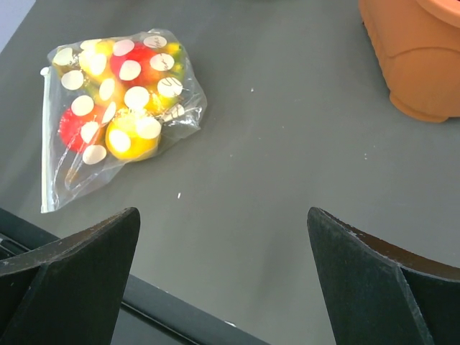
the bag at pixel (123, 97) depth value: 34.1 centimetres
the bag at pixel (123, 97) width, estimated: 23.6 centimetres
